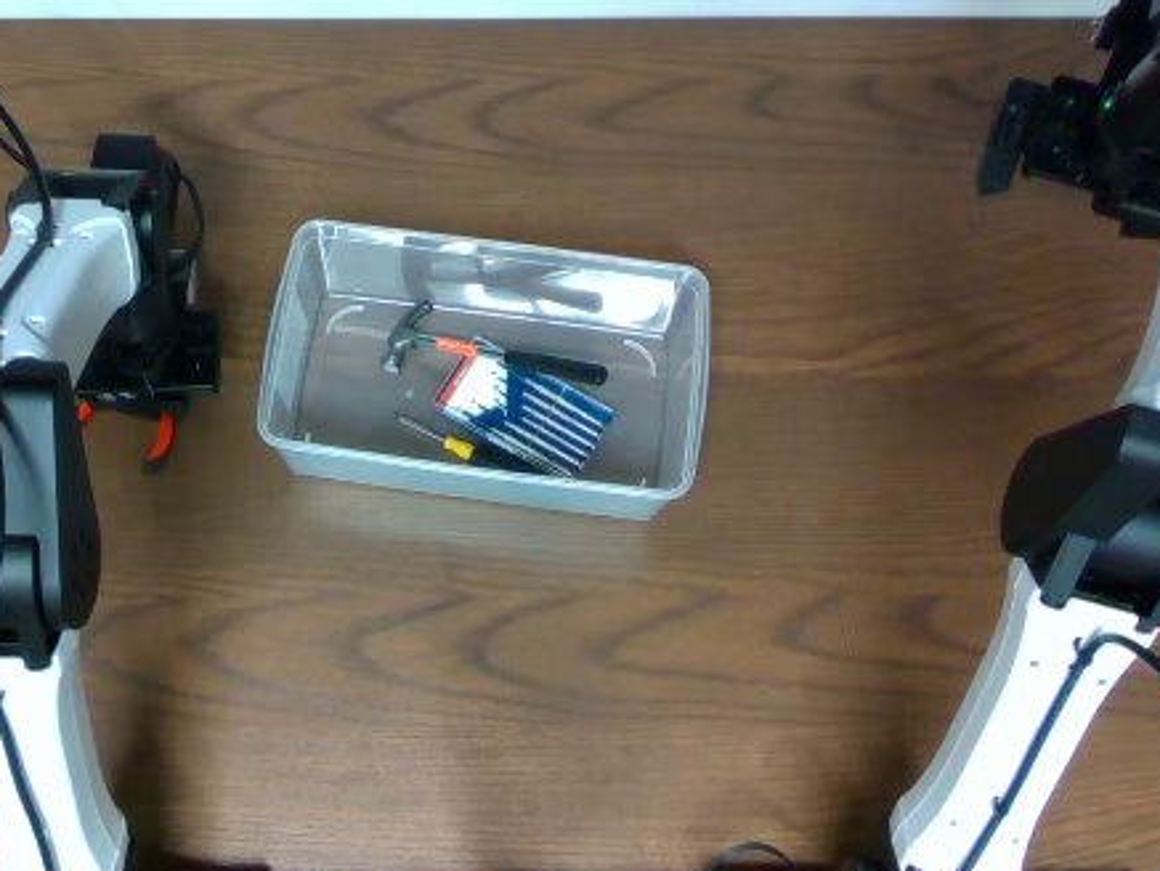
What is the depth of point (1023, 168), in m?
0.73
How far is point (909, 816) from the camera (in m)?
0.69
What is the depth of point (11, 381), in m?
0.53
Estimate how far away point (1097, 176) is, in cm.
71.4
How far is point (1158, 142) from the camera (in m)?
0.66
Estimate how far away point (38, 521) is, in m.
0.53
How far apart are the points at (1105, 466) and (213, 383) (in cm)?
55.7
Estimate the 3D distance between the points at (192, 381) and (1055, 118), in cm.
57.8
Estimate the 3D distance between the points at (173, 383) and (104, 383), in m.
0.05
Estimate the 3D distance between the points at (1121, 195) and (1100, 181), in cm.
1.4
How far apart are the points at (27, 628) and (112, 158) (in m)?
0.37
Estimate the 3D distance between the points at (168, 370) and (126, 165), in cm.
14.5
